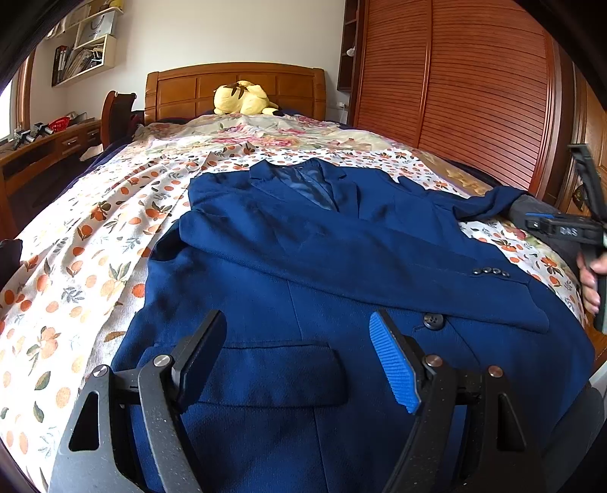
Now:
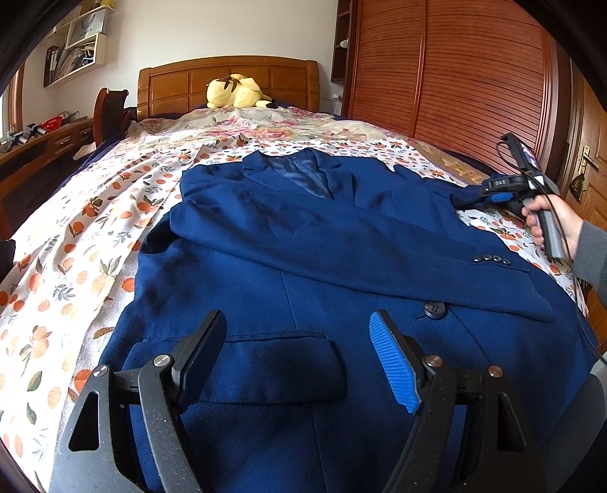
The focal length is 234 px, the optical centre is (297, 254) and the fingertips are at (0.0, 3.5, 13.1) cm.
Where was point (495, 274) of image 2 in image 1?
[494, 286]
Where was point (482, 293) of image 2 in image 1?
[480, 305]
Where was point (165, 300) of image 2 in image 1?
[175, 307]
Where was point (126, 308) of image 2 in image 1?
[138, 314]
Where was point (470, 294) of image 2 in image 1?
[468, 306]
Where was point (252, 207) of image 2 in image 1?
[259, 218]
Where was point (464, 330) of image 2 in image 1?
[461, 341]
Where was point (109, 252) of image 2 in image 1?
[118, 258]
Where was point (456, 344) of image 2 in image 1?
[454, 354]
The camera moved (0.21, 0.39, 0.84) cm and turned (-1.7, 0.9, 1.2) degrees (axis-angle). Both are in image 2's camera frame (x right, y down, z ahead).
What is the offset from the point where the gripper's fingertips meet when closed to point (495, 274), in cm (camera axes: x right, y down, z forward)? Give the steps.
Same point in image 1: (494, 286)
Lens distortion: too large to triangulate
Depth ≈ 18.8 cm
Right of the camera ≈ 21.7 cm
Down from the camera ≈ 2.2 cm
Offset = (right, down, depth) − fingertips = (21.7, 2.2, 18.8) − (0.0, 3.5, 13.1) = (21.7, -1.3, 5.7) cm
Between the fingers? no
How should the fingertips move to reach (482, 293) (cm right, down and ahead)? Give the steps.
Same point in image 1: (480, 305)
Lens distortion: too large to triangulate
Depth ≈ 16.7 cm
Right of the camera ≈ 17.3 cm
Down from the camera ≈ 3.6 cm
Offset = (right, down, depth) − fingertips = (17.3, 3.6, 16.7) − (0.0, 3.5, 13.1) = (17.3, 0.1, 3.6) cm
Between the fingers? no
